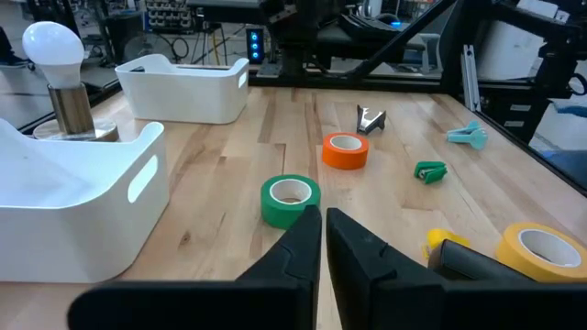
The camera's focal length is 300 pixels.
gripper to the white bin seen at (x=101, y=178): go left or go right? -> left
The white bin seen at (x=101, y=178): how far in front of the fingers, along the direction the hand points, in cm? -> 20
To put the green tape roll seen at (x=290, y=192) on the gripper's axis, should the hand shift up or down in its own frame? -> down
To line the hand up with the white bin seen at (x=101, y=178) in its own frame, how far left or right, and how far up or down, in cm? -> left 22 and down 6
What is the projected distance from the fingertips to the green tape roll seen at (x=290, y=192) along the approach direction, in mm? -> 196
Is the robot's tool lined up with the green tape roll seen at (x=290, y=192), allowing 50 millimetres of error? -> No.
